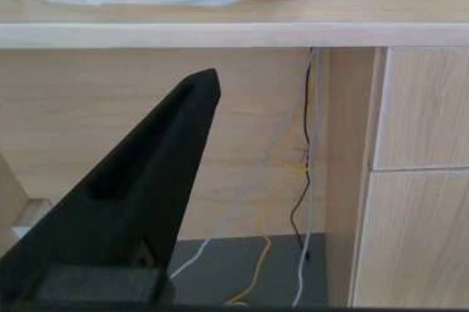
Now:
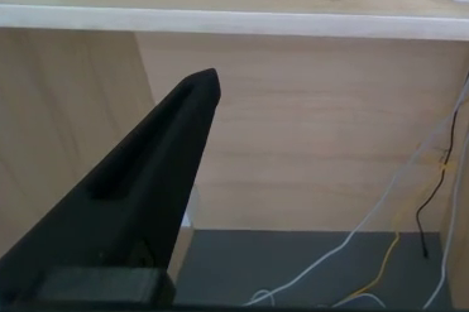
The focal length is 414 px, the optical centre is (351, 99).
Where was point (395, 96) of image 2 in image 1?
[237, 97]
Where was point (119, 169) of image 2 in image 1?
on the gripper
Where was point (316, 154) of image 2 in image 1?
hidden
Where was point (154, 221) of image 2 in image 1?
on the gripper
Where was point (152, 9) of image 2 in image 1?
out of view
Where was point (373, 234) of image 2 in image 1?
[252, 239]
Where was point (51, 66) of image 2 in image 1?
out of view
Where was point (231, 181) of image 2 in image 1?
hidden
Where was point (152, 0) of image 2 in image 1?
out of view
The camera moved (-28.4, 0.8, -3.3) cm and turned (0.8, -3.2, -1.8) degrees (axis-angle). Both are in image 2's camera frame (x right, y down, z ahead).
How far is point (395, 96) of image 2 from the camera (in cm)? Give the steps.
Match in image 1: (237, 97)
Lens distortion: small
Without the rotation = (237, 97) rotated by (-0.8, 3.2, 1.8) degrees = (262, 100)
Shift in x = 262 - 395 = -133 px
Pixels from centre = 262 - 351 = -89 px
Depth = (focal length × move right - pixels from centre × move ahead) / shift = (414 × (-28.4) - (-89) × (-3.3)) / (-133) = (-11757.6 - 293.7) / (-133) = -12051.3 / (-133) = 90.6 cm
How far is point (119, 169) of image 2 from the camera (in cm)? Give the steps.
Match in image 1: it moves with the camera, so can't triangulate
Depth ≈ 8.7 cm
